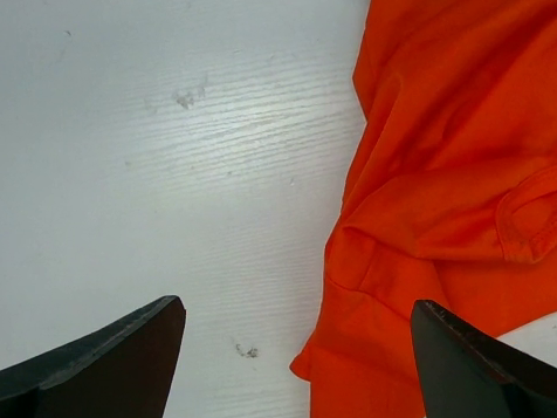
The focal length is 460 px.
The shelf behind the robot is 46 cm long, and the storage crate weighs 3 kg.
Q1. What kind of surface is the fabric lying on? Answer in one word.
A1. Table

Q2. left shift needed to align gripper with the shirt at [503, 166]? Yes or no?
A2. no

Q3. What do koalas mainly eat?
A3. Koalas mainly eat eucalyptus leaves.

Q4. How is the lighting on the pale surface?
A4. The light is soft, with a brighter sheen on part of the pale surface.

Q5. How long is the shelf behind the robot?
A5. The shelf behind the robot is 46 cm long.

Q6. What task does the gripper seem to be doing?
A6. It seems to be getting ready to grasp or handle a piece of orange-red cloth.

